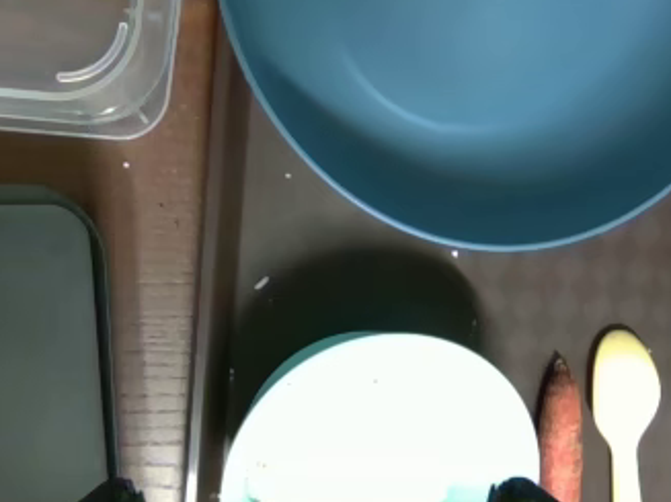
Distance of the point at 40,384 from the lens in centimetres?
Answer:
25 centimeters
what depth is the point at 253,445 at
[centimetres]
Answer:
24 centimeters
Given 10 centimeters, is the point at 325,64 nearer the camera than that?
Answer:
no
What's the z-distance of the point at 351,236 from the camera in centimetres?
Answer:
27 centimeters
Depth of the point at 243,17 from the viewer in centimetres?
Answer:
22 centimeters
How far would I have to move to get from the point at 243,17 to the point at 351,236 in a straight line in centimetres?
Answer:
9 centimeters
